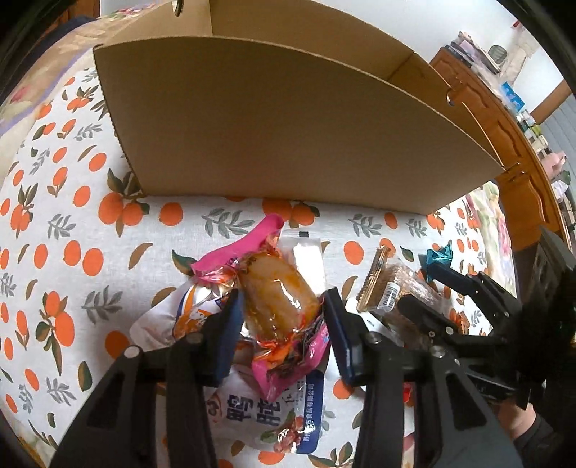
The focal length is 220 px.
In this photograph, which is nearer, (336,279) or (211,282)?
(211,282)

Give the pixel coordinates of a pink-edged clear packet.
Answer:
[277, 302]

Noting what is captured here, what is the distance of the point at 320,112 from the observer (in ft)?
0.289

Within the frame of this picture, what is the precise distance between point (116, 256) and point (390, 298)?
0.207 metres

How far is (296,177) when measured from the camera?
0.474ft

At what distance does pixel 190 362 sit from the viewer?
0.205 ft

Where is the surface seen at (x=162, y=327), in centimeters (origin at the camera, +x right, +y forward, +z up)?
(-8.0, 11.9, -5.7)

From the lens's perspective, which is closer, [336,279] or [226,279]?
[226,279]

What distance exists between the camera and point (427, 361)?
6.1 centimetres

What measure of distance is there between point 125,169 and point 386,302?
239mm

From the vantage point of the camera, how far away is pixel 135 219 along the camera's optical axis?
136 millimetres

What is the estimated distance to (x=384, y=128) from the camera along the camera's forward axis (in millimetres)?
97

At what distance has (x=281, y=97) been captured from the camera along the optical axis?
0.259ft

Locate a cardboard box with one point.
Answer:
[288,130]

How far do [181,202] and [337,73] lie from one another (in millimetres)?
135

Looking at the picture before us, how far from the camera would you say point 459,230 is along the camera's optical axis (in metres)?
0.261

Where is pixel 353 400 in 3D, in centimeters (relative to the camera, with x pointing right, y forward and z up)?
(5.5, 13.9, -13.1)

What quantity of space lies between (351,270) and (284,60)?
157mm

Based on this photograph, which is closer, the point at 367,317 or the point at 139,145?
the point at 139,145
